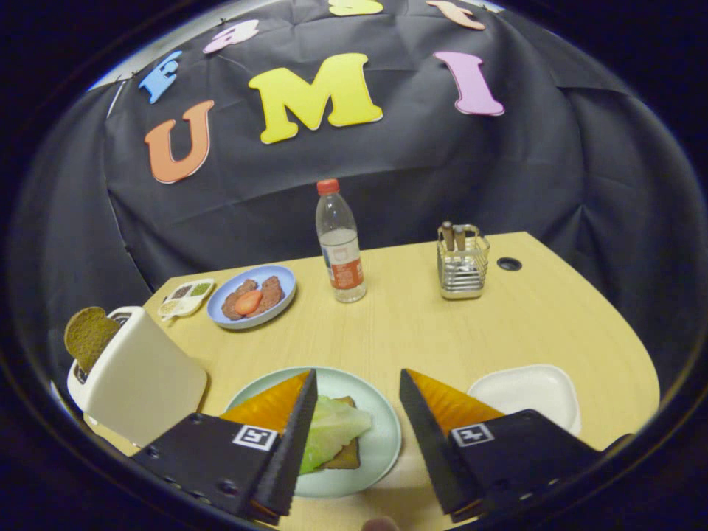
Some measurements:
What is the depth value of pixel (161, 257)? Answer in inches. 28.6in
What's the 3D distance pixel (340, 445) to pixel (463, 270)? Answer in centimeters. 34.3cm
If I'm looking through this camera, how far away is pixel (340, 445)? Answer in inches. 6.6in
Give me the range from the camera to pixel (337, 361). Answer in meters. 0.311m
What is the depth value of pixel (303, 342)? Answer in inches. 13.9in
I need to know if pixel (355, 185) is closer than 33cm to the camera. no
